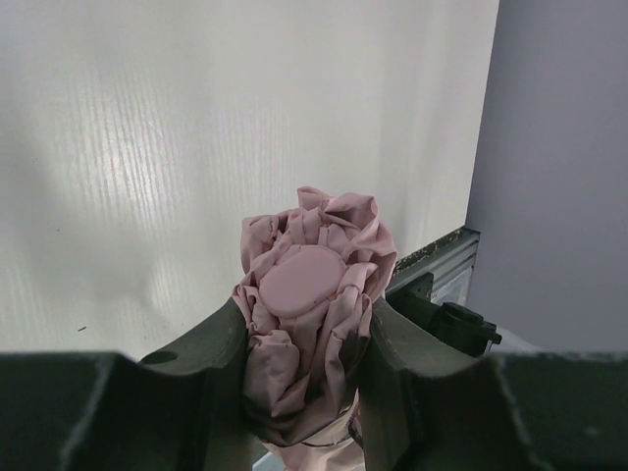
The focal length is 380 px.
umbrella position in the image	[314, 294]
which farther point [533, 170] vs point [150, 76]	point [533, 170]
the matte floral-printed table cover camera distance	not visible
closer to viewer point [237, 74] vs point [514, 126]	point [237, 74]
